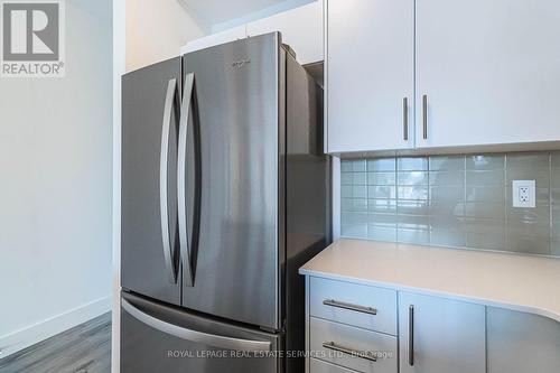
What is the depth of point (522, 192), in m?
1.260
